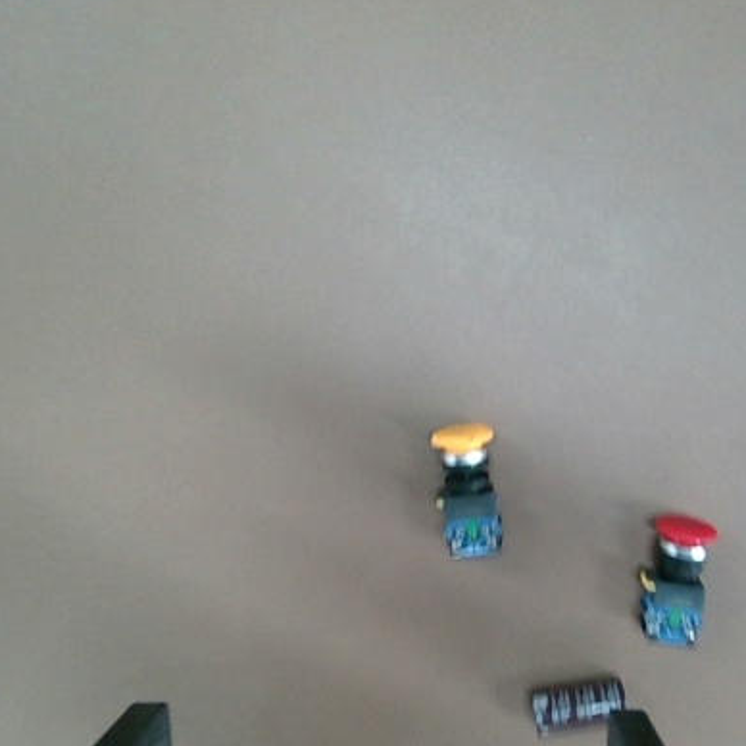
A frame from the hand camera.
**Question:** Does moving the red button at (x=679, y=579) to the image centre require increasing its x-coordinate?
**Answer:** no

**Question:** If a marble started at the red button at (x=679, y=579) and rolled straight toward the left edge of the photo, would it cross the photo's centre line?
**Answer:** yes

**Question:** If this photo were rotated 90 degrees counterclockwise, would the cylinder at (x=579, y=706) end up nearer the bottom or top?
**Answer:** top

